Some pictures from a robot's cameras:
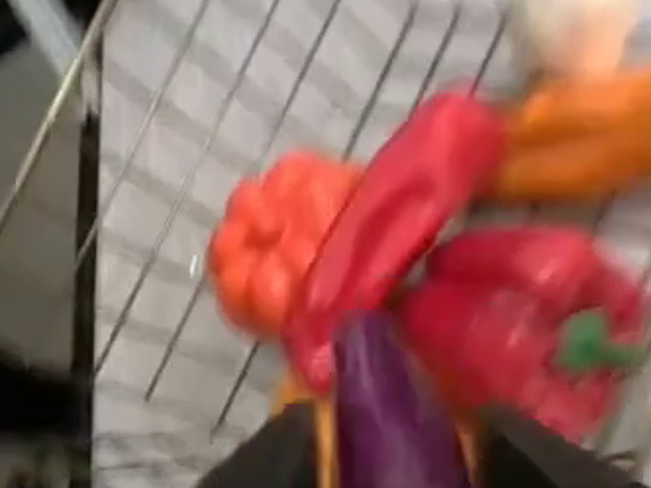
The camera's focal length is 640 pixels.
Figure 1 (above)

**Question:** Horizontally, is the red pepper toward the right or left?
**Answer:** right

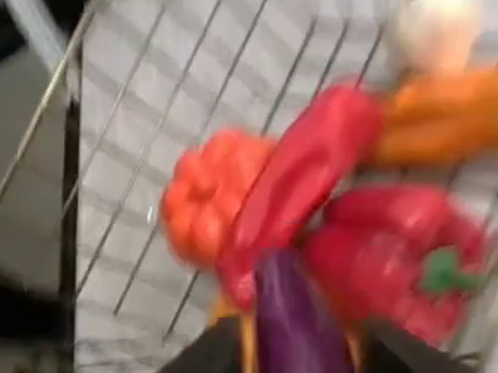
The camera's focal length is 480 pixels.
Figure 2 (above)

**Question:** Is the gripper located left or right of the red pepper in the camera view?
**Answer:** left

